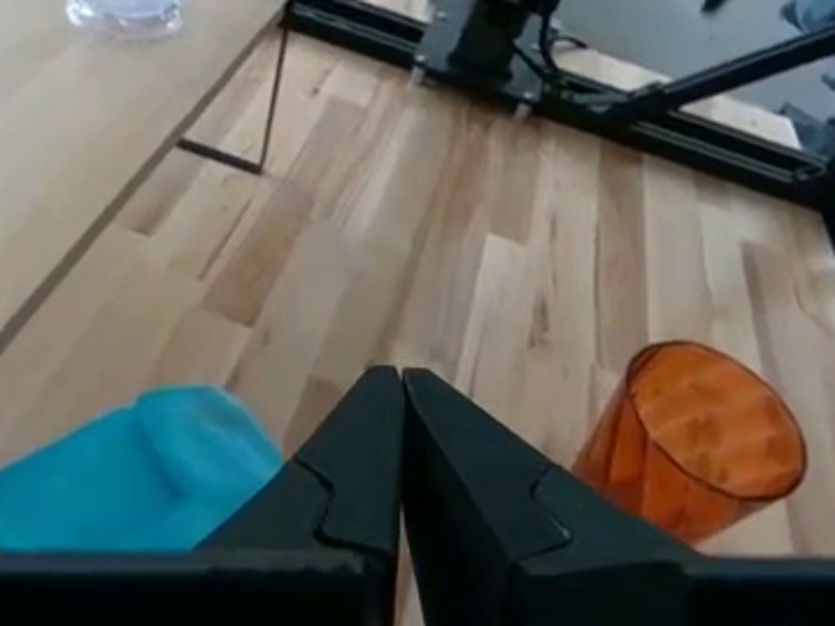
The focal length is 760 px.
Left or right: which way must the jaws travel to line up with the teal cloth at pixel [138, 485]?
Left.
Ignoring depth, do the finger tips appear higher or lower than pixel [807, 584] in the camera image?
Higher.
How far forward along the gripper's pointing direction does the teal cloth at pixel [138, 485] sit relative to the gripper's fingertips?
21.2 cm.
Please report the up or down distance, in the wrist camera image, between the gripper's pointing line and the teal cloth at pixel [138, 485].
Down by 16.6 cm.
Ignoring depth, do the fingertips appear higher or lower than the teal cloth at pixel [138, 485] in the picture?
Higher.
